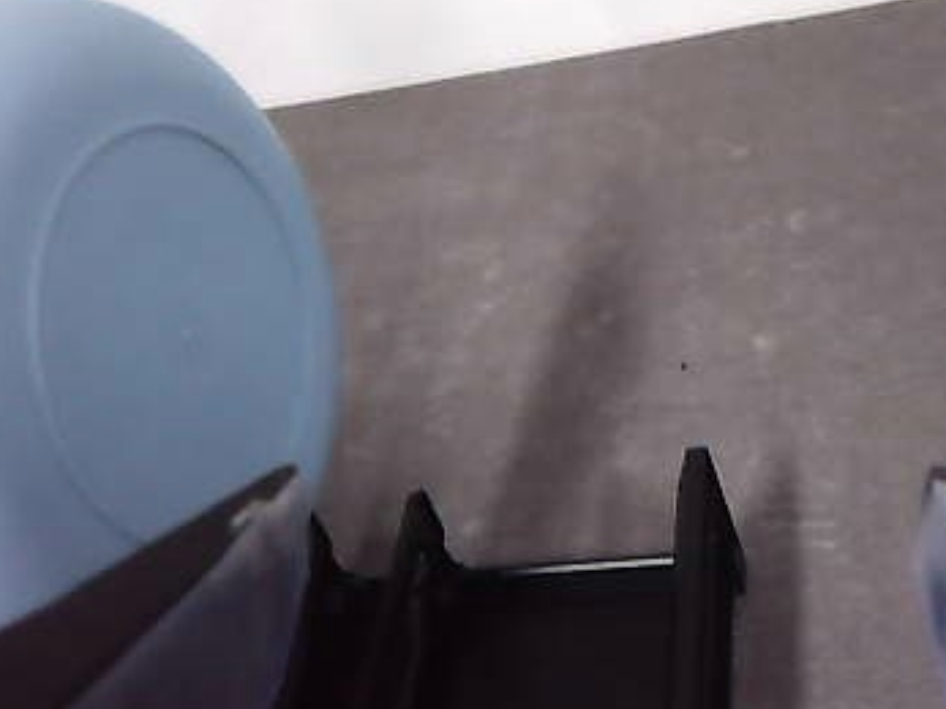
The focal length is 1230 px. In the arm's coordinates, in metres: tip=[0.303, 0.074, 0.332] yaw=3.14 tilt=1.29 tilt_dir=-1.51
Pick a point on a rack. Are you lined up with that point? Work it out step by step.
Rack: at (541, 658)
Where the gripper would land if lowered vertically: below the image
Error right in the image ~ -0.093 m
Error up in the image ~ 0.197 m
Image right, in the arm's axes = (cos(yaw), sin(yaw)) = (cos(3.14), sin(3.14)) = (-1.000, 0.002)
Image up, in the arm's axes = (-sin(yaw), cos(yaw)) = (-0.002, -1.000)
Move = error right * image right + error up * image up = -0.093 * (-1.000, 0.002) + 0.197 * (-0.002, -1.000) = (0.093, -0.197) m
Target = tip + move = (0.303, 0.074) + (0.093, -0.197) = (0.396, -0.123) m
Length of the move = sqrt(0.093**2 + (-0.197)**2) = 0.218 m
Lined up (within 0.02 m)? 0.218 >= 0.02, so no
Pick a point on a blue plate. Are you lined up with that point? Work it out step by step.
Blue plate: at (66, 295)
Where the gripper would land if lowered vertically: below the image
Error right in the image ~ -0.148 m
Error up in the image ~ 0.142 m
Image right, in the arm's axes = (cos(yaw), sin(yaw)) = (cos(3.14), sin(3.14)) = (-1.000, 0.002)
Image up, in the arm's axes = (-sin(yaw), cos(yaw)) = (-0.002, -1.000)
Move = error right * image right + error up * image up = -0.148 * (-1.000, 0.002) + 0.142 * (-0.002, -1.000) = (0.148, -0.142) m
Target = tip + move = (0.303, 0.074) + (0.148, -0.142) = (0.451, -0.068) m
Length of the move = sqrt(0.148**2 + (-0.142)**2) = 0.205 m
Lined up (within 0.02 m)? 0.205 >= 0.02, so no
